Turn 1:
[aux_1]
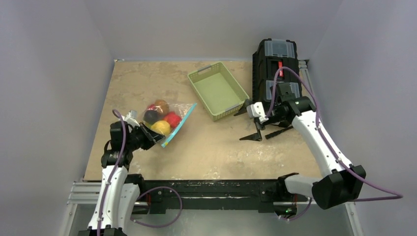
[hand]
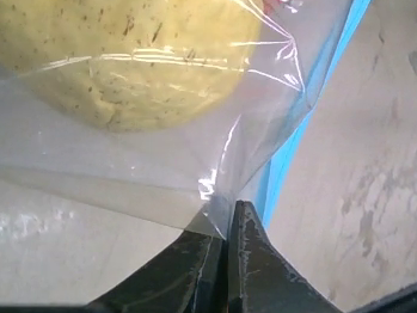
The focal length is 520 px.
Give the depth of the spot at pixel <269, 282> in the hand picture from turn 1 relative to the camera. Roughly 8.5 cm.
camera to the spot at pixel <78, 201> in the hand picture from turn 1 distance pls Roughly 25.7 cm.
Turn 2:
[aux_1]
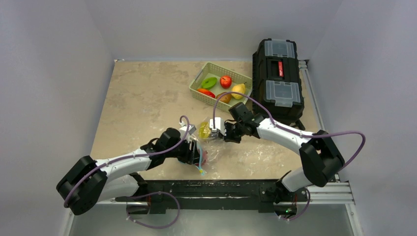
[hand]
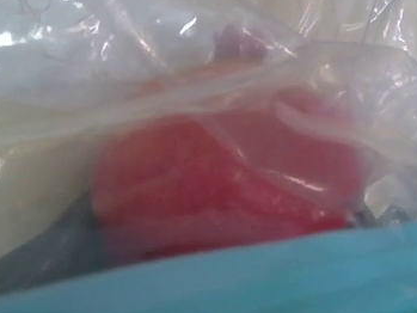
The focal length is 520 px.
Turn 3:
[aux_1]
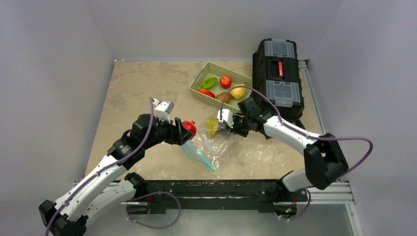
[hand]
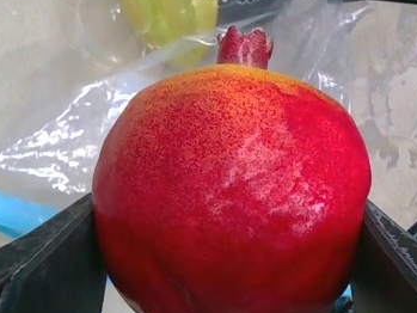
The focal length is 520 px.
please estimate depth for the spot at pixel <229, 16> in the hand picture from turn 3 Roughly 33.7 cm.
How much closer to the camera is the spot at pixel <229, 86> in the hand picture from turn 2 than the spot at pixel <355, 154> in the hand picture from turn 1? 27.8 cm.
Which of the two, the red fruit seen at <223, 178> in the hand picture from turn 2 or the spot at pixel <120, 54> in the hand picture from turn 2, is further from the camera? The spot at pixel <120, 54> in the hand picture from turn 2.
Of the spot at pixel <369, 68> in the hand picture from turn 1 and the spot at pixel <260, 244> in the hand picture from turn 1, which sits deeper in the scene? The spot at pixel <369, 68> in the hand picture from turn 1.
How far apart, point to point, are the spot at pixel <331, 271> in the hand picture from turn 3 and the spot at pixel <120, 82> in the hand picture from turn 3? Roughly 25.3 cm.
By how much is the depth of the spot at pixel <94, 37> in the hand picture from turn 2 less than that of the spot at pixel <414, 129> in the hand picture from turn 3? 29.7 cm.
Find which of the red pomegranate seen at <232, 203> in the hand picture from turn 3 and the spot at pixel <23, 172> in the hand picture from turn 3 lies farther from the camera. The spot at pixel <23, 172> in the hand picture from turn 3.
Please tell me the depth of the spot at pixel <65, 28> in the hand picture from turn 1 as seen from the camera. Roughly 13.8 cm.
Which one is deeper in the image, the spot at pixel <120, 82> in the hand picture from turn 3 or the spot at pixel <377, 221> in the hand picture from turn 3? The spot at pixel <120, 82> in the hand picture from turn 3.
